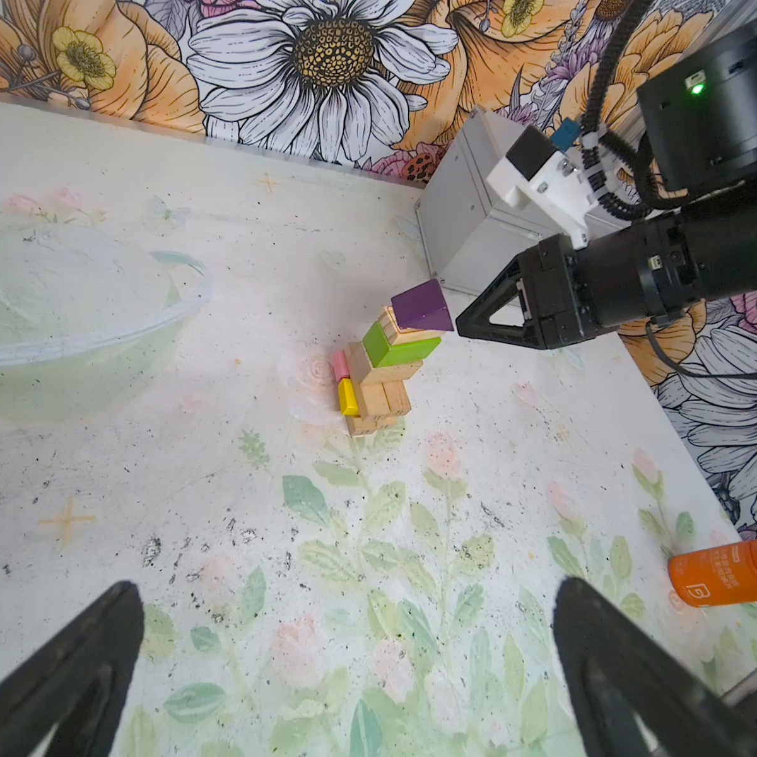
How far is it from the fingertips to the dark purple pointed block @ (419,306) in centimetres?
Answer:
28.0 cm
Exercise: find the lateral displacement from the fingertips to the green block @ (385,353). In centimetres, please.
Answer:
right by 3.3 cm
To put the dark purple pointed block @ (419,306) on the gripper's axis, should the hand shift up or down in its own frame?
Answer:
down
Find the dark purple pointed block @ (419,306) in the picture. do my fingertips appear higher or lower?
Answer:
lower
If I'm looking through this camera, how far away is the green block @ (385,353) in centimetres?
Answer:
36.3 cm
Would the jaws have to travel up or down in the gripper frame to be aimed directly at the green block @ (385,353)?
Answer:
down
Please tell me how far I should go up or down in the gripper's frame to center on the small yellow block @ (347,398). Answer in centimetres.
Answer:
down by 12.2 cm
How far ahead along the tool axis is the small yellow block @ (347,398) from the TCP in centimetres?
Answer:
28.9 cm
